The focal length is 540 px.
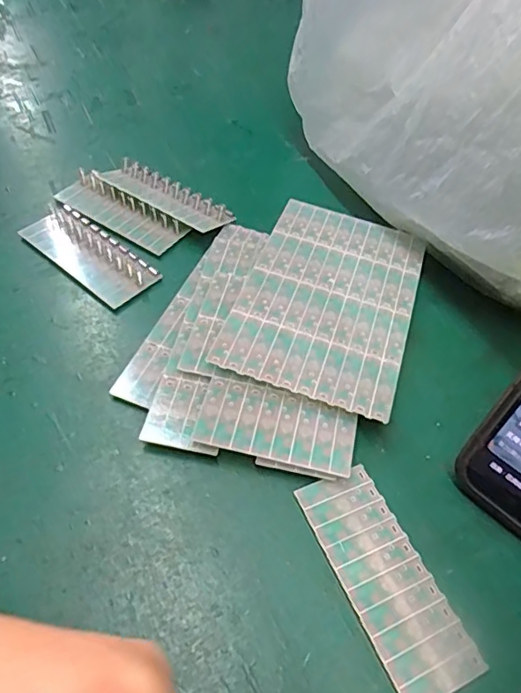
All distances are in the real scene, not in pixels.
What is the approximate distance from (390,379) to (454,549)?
0.233 ft

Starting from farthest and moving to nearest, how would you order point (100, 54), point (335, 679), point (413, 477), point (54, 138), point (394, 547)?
point (100, 54)
point (54, 138)
point (413, 477)
point (394, 547)
point (335, 679)

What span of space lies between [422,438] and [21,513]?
0.16 m

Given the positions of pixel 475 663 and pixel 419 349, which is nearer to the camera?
pixel 475 663

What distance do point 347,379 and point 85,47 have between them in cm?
39.4

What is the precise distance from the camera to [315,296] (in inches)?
10.30

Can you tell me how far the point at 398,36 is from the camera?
27.4 centimetres

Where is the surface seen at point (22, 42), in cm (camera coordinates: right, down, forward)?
(-19.8, -25.3, 44.9)

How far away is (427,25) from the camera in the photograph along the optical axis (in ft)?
0.86

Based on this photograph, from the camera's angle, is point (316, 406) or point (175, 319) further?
point (175, 319)

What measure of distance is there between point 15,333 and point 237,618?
0.533ft

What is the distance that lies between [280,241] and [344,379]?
9.1 centimetres

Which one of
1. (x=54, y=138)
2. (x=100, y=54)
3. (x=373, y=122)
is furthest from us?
(x=100, y=54)

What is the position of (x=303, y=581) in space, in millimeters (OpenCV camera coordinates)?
(15, 84, 193)

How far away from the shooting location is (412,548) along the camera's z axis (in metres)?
0.20

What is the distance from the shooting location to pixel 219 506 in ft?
0.69

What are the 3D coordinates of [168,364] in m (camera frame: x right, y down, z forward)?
(-0.041, 0.008, 0.242)

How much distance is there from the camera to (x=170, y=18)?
0.50m

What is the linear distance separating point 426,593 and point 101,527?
0.395 feet

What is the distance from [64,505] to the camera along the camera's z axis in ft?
0.68

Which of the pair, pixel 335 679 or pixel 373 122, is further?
pixel 373 122

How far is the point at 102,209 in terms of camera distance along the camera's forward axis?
1.029 ft

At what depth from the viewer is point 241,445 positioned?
0.21 meters
